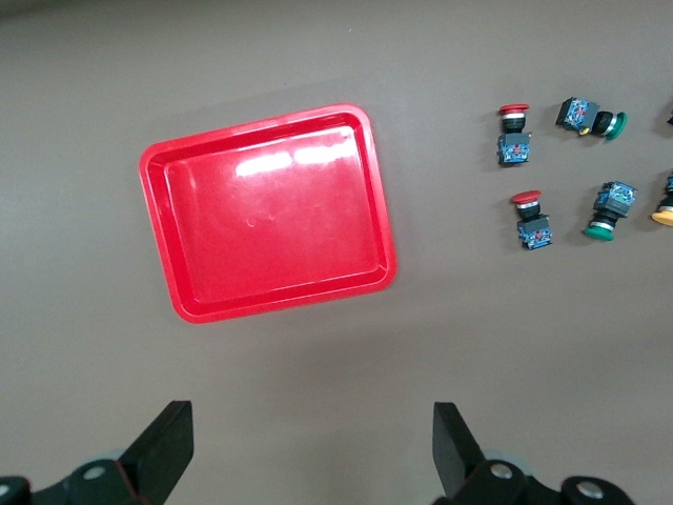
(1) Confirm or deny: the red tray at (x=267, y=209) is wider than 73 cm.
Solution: No
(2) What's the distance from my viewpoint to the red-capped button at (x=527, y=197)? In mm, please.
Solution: Its depth is about 565 mm.
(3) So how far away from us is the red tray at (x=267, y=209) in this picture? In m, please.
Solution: Approximately 0.599 m.
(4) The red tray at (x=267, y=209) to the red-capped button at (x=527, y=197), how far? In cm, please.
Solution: approx 36.9 cm
